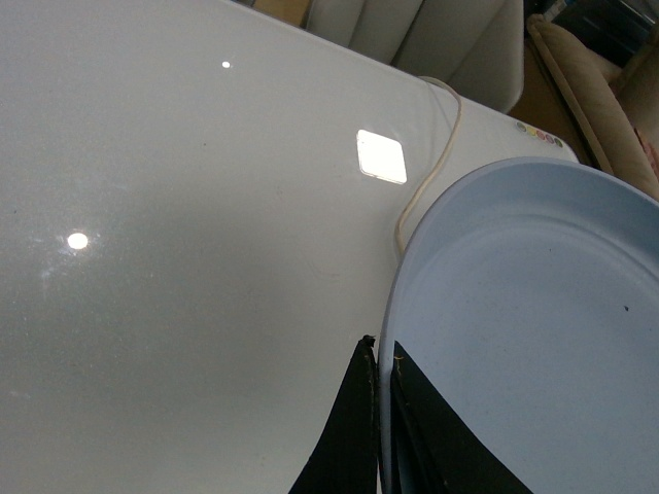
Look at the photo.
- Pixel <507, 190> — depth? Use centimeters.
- 14.0 cm, roughly.
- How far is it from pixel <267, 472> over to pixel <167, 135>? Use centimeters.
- Straight line: 31.9 cm.
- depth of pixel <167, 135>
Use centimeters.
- It's about 40.4 cm away.
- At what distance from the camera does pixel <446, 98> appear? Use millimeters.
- Around 689 mm.
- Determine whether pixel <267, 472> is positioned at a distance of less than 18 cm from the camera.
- no
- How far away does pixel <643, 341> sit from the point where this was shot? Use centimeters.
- The depth is 15.3 cm.
